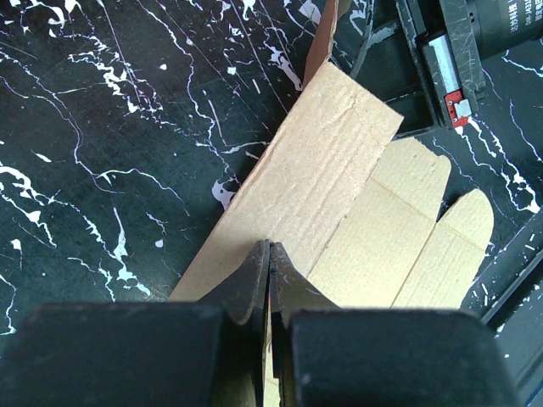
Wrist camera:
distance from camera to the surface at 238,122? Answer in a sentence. It's roughly 9.6 in from the lens.
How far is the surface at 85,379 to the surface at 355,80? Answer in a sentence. It comes to 7.9 in.
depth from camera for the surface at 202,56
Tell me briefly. 9.5 in.
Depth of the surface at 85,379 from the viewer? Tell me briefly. Roughly 1.2 in.
